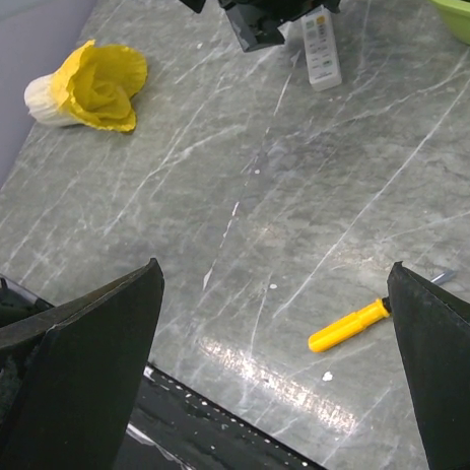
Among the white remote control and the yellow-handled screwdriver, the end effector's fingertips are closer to the yellow-handled screwdriver.
